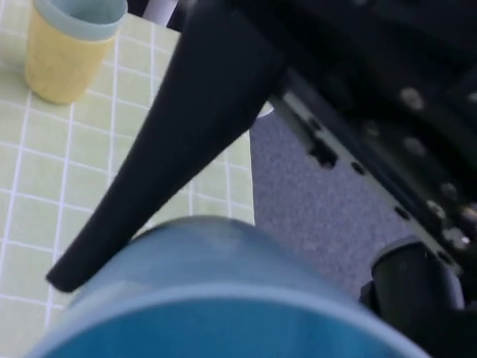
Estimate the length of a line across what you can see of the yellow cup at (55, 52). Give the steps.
Physical span ≈ 8.2 cm
Edge pixels: (25, 52), (112, 52)
Span in pixels = 112 − 25 = 87 px
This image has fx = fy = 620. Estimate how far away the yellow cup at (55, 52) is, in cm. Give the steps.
Depth = focal length × physical span / span in pixels = 620 × 8.2 / 87 = 58.4 cm
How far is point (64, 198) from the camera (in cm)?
55.1
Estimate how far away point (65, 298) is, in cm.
49.0
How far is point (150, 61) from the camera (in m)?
0.72
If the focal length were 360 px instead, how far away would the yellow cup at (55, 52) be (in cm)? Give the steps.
Depth = focal length × physical span / span in pixels = 360 × 8.2 / 87 = 33.9 cm
